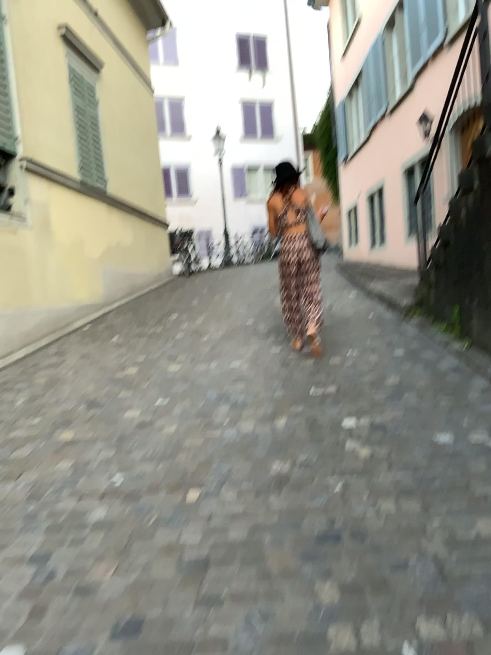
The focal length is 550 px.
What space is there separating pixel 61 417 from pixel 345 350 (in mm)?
2288

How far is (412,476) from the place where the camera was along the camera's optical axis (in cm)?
261

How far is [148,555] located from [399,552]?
0.95 metres

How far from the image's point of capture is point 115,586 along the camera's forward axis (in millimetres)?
1926

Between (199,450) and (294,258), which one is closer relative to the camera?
(199,450)

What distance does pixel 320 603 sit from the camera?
1.81m

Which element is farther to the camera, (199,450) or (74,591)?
(199,450)

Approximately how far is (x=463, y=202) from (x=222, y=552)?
11.5 feet

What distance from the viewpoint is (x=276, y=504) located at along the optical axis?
243cm

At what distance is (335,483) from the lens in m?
2.58

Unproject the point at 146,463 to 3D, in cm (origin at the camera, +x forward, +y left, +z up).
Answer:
(287, 52, -75)

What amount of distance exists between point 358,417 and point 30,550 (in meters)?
1.97

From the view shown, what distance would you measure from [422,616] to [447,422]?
1544 millimetres

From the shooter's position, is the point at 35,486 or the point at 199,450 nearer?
the point at 35,486

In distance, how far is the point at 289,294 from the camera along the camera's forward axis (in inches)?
190

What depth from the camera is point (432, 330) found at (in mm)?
4820

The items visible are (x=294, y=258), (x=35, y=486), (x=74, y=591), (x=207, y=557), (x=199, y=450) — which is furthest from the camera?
(x=294, y=258)

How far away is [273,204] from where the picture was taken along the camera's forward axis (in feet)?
15.6

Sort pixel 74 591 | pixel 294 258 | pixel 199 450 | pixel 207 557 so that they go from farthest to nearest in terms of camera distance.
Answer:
pixel 294 258 → pixel 199 450 → pixel 207 557 → pixel 74 591

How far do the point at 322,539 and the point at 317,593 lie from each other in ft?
1.01

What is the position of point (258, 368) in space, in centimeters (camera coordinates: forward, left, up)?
(449, -11, -39)

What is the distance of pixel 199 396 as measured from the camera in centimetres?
391

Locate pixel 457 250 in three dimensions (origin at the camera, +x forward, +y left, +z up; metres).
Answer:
(4.58, -1.79, 0.58)
